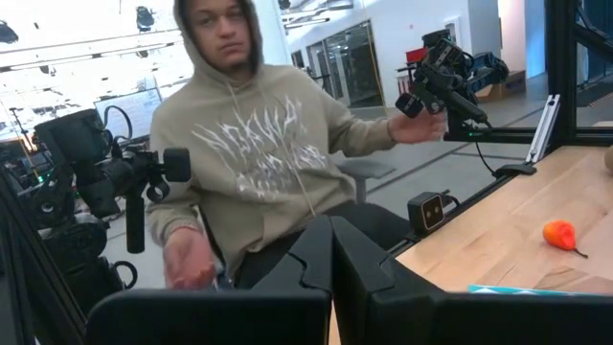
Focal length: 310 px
**Question:** farther from camera: the hooded sweatshirt at (260,144) or the surface at (567,200)?
**Answer:** The hooded sweatshirt at (260,144)

**Question:** Looking at this photo, what's the depth of the surface at (490,27)?
**Answer:** 3.62 meters

**Question:** Is it the surface at (372,101) or the surface at (53,54) that's closer to the camera?
**Answer:** The surface at (53,54)

**Question:** Of the surface at (354,92) and the surface at (347,121), which sits deeper in the scene?
**Answer:** The surface at (354,92)

**Question:** Compute the depth of the surface at (305,35) in camera coordinates.
**Answer:** 4.49 meters

**Question:** If you stretched a string from the surface at (354,92) straight to the surface at (347,121), how long would it be?
**Answer:** 3.97 meters

**Question:** Measure how far the surface at (490,27) and the hooded sweatshirt at (260,144) are from each other.
**Answer:** 4.14 meters

